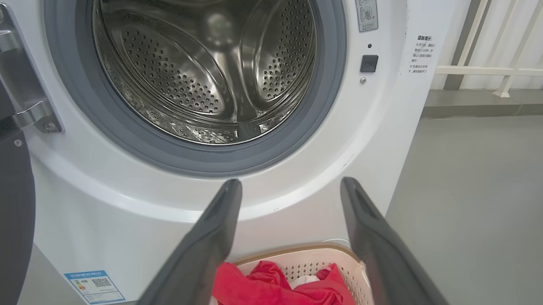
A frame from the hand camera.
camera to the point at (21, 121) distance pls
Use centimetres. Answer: 27.8cm
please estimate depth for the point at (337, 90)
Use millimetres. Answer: 342mm
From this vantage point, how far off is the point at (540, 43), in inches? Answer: 45.2in
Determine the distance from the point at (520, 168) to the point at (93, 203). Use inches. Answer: 52.1in
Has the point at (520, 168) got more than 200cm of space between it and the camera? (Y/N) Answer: N
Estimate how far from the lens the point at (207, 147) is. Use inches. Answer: 16.3in
